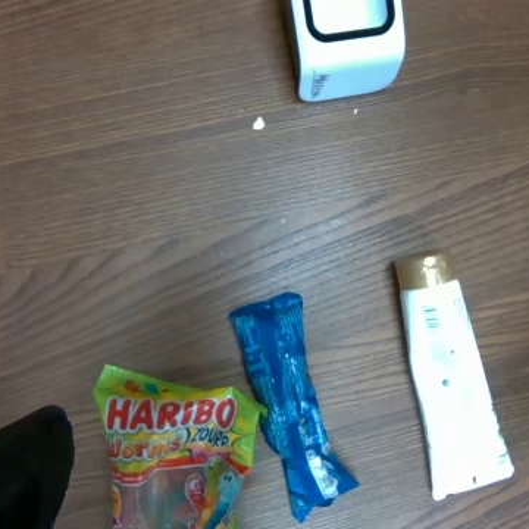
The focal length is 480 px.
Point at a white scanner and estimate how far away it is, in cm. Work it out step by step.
Pixel: (348, 31)
Endpoints: (294, 50), (404, 50)
Size in pixels = 404 − 294 = 110 px
Real size ≈ 9.0 cm
Depth = focal length × real size ÷ size in pixels = 480 × 9.0 ÷ 110 = 39.3 cm
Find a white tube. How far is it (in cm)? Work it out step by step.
Pixel: (469, 457)
Endpoints: (407, 257), (475, 488)
Size in pixels = √((475 − 407)² + (488 − 257)²) = 241 px
Real size ≈ 21.5 cm
Depth = focal length × real size ÷ size in pixels = 480 × 21.5 ÷ 241 = 42.8 cm
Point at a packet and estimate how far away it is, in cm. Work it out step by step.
Pixel: (178, 426)
Endpoints: (108, 445), (248, 471)
Size in pixels = √((248 − 108)² + (471 − 445)²) = 142 px
Real size ≈ 10.9 cm
Depth = focal length × real size ÷ size in pixels = 480 × 10.9 ÷ 142 = 36.8 cm
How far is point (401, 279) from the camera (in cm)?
41.0
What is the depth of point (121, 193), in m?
0.406
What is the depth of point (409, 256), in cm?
41.0
